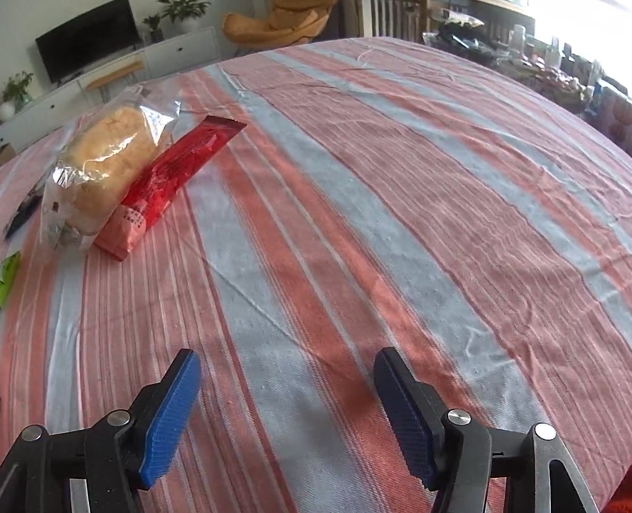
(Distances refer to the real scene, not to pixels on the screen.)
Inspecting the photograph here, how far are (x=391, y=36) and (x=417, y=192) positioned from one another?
2123mm

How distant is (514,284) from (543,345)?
36 mm

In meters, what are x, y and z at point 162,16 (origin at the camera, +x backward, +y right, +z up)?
(-1.833, -1.182, 1.999)

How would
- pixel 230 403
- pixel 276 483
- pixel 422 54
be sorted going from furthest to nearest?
pixel 422 54 > pixel 230 403 > pixel 276 483

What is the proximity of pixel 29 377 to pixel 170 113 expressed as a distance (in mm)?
189

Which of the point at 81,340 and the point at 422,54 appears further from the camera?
the point at 422,54

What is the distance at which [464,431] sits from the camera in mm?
67

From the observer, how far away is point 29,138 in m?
1.749

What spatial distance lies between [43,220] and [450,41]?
2.881 ft

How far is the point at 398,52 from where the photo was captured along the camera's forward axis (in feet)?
1.526

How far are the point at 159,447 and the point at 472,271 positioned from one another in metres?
0.154

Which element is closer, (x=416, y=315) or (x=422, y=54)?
(x=416, y=315)

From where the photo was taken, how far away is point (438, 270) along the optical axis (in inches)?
5.97

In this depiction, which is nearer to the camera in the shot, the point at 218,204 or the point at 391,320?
the point at 391,320

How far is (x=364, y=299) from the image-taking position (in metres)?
0.143

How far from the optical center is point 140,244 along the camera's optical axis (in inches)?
6.98

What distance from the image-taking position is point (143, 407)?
73 mm

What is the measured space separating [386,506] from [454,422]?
0.046 meters

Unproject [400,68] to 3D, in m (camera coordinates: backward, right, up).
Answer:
(-0.388, 0.126, 0.267)

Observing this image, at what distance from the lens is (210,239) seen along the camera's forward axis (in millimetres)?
176

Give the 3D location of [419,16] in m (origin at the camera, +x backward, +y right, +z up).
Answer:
(-1.391, 0.639, 1.385)

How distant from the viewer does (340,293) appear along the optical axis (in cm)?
14.6

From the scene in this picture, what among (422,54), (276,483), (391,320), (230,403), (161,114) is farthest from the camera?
(422,54)
